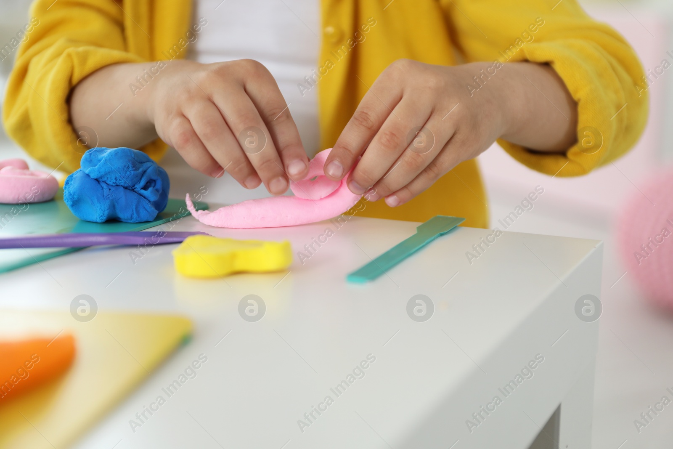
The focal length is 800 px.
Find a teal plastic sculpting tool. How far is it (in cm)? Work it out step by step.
Position in the image: (405, 248)
Edge pixels: (348, 281), (459, 216)
Span in the image = sqrt((459 - 348)^2 + (281 - 216)^2) = 129 px
True span ≈ 6.0 cm
Distance = focal length * true span / span in the image = 800 * 6.0 / 129 = 37.2 cm
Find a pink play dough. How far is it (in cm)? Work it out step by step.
Position in the image: (287, 207)
Edge pixels: (199, 221), (361, 195)
Span in the image = sqrt((361 - 199)^2 + (221 - 195)^2) = 164 px
True span ≈ 8.7 cm
Distance = focal length * true span / span in the image = 800 * 8.7 / 164 = 42.4 cm
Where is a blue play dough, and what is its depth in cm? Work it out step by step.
Position in the image: (117, 186)
Edge pixels: (63, 188), (170, 185)
Span in the image = sqrt((170 - 63)^2 + (188 - 185)^2) = 107 px
True span ≈ 5.8 cm
Distance = focal length * true span / span in the image = 800 * 5.8 / 107 = 43.4 cm
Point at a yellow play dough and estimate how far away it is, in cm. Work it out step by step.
Position in the image: (229, 256)
Edge pixels: (173, 257), (291, 256)
Span in the image = sqrt((291 - 173)^2 + (257 - 256)^2) = 118 px
True span ≈ 5.1 cm
Distance = focal length * true span / span in the image = 800 * 5.1 / 118 = 34.6 cm
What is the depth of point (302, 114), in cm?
57.4
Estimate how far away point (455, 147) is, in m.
0.420
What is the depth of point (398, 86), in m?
0.405
